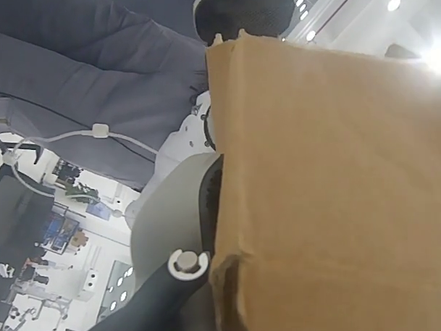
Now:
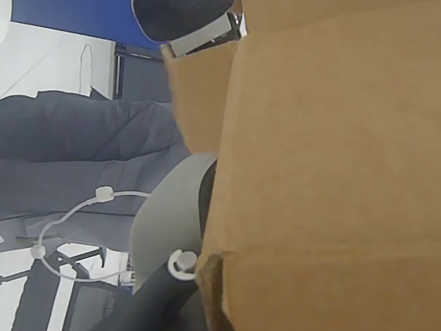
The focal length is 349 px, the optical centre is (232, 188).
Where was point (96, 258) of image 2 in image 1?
[30, 153]
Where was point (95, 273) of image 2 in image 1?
[24, 166]
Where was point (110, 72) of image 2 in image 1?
out of view
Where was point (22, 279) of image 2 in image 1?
out of view
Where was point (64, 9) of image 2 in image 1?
out of view
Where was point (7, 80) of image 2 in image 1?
out of view
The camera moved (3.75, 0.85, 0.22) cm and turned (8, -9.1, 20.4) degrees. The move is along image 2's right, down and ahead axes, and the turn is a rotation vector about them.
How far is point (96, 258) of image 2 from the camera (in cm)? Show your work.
Same point in image 1: (30, 153)
Lens distortion: small
Corrected for the turn = (30, 153) rotated by (-8, 9.1, -20.4) degrees = (105, 260)
Disparity in x = 105 - 96 = 9 px, too small to triangulate
Depth ≈ 191.2 cm
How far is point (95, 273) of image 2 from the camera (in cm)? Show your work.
Same point in image 1: (24, 166)
Lens distortion: small
Corrected for the turn = (24, 166) rotated by (-8, 9.1, -20.4) degrees = (103, 274)
Disparity in x = 103 - 95 = 8 px, too small to triangulate
Depth ≈ 196.4 cm
